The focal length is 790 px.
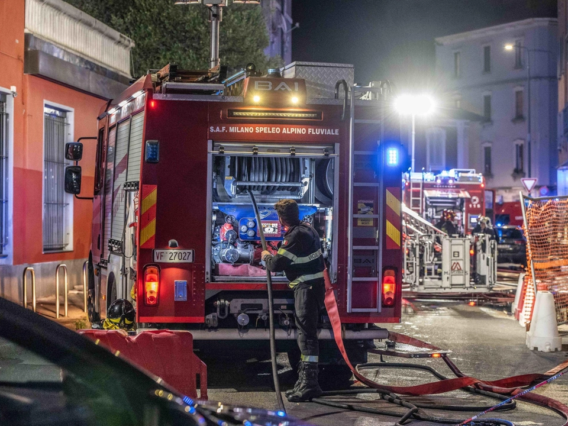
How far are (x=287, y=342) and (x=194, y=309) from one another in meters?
1.03

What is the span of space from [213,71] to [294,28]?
40809 mm

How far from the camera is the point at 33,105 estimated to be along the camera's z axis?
14529 millimetres

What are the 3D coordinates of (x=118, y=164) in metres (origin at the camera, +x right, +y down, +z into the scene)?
(-1.83, -0.53, 8.74)

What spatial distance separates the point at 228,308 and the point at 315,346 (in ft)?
3.27

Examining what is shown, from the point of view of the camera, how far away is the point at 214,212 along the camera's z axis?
7.98 m

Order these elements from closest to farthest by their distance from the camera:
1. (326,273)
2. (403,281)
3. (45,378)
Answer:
(45,378) < (326,273) < (403,281)

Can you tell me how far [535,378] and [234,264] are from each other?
3.15 metres

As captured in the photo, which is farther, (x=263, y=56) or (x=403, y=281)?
(x=263, y=56)

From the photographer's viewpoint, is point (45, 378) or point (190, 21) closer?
point (45, 378)

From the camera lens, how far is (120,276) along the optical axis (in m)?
8.16

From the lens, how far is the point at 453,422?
20.5ft

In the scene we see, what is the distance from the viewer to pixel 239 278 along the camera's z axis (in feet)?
25.3

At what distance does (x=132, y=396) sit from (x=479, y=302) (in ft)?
47.3

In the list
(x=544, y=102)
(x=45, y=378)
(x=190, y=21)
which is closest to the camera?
(x=45, y=378)

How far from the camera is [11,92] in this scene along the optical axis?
13878 millimetres

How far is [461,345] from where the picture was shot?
10.5m

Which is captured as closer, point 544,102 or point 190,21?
point 190,21

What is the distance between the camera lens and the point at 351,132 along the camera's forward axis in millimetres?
7549

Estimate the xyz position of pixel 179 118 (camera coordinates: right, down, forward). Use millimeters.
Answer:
(-995, -899, 7518)

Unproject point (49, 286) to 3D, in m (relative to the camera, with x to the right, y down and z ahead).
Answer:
(-4.46, 1.39, 15.02)

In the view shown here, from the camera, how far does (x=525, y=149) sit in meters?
51.6

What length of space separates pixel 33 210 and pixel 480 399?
10023mm
